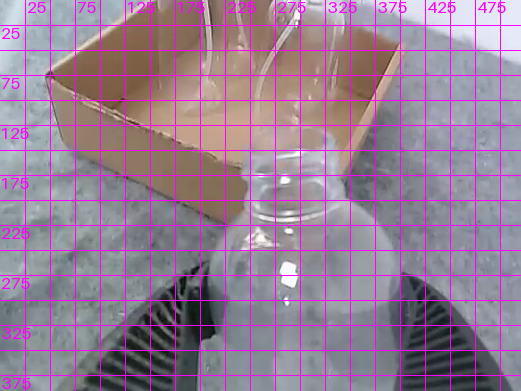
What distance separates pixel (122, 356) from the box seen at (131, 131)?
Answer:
The real-world distance between pixel (122, 356) and the box seen at (131, 131) is approximately 19.4 centimetres.
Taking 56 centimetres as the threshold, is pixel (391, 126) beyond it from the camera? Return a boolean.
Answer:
false
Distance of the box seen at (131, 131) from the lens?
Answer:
The distance between the camera and the box seen at (131, 131) comes out to 27.4 centimetres.
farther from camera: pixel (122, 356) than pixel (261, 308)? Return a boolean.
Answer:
false
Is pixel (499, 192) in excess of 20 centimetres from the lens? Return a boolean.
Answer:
true
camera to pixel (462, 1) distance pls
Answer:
Seen from the camera, pixel (462, 1) lies at a depth of 47.8 centimetres.
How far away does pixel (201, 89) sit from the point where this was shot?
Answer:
The camera is separated from pixel (201, 89) by 37.0 centimetres.
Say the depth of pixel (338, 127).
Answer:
Pixel (338, 127) sits 38.8 centimetres from the camera.
